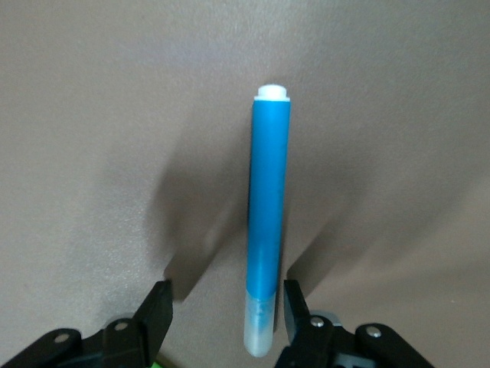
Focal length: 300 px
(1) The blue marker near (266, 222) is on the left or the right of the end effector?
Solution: right
